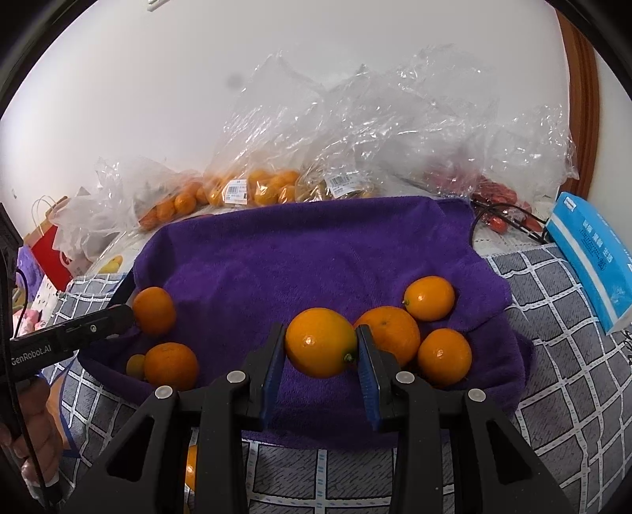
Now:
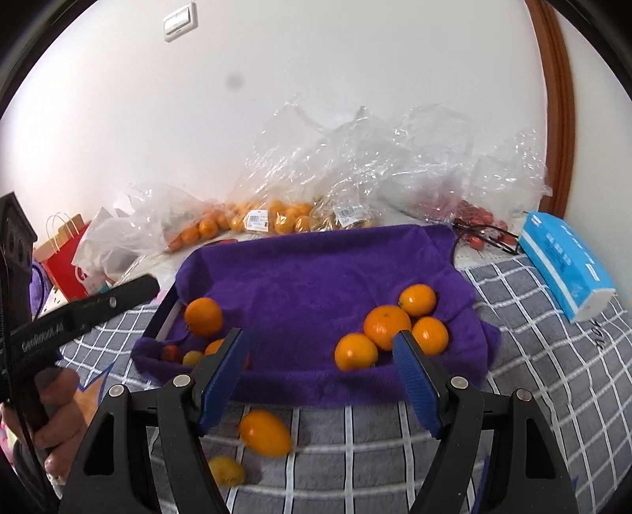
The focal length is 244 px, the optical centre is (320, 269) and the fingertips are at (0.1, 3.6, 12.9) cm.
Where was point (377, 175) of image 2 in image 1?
[379, 135]
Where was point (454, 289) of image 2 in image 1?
[480, 286]
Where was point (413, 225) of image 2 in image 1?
[423, 197]
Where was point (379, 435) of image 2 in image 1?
[362, 489]
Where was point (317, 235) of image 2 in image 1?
[302, 206]
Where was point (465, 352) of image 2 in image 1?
[493, 377]
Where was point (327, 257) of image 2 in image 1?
[313, 235]
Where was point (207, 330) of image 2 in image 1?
[155, 328]
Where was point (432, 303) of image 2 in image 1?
[449, 304]
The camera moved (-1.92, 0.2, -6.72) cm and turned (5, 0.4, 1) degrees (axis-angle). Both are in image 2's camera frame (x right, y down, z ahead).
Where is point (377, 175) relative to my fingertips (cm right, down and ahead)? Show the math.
In image 1: (379, 135)
Lens distortion: too large to triangulate
Depth by eye ≈ 32.0 cm
Right of the camera ≈ 8.1 cm
Down from the camera ≈ -13.3 cm
Offset = (right, down, depth) - fingertips = (8.1, -13.3, 32.0) - (0.1, 3.6, 12.9) = (8.0, -16.9, 19.1) cm
Would closing now pinch that exact spot? no
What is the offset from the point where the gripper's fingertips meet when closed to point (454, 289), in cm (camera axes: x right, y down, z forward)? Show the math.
In image 1: (480, 286)
Lens distortion: too large to triangulate
Depth by eye ≈ 20.0 cm
Right of the camera ≈ 12.4 cm
Down from the camera ≈ 1.9 cm
Offset = (right, down, depth) - fingertips = (12.4, 1.9, 20.0) - (0.1, 3.6, 12.9) = (12.3, -1.7, 7.1) cm
Would closing now pinch that exact spot? no
